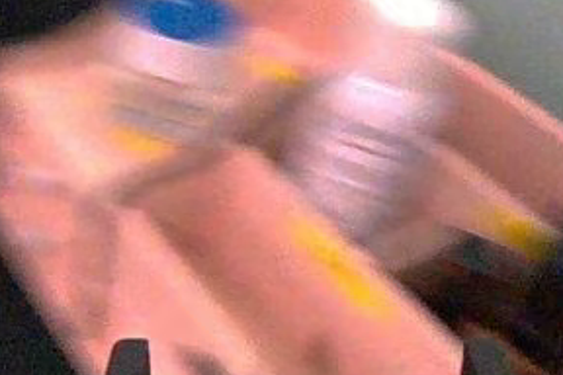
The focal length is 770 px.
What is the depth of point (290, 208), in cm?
31.1
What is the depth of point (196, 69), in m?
0.33
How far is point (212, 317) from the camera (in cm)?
27.1
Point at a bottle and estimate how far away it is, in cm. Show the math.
Location: (364, 129)
Endpoints: (327, 85), (434, 135)
Span in pixels = √((434 − 327)² + (135 − 85)²) = 118 px
Real span ≈ 4.4 cm
Depth = focal length × real span / span in pixels = 770 × 4.4 / 118 = 28.7 cm
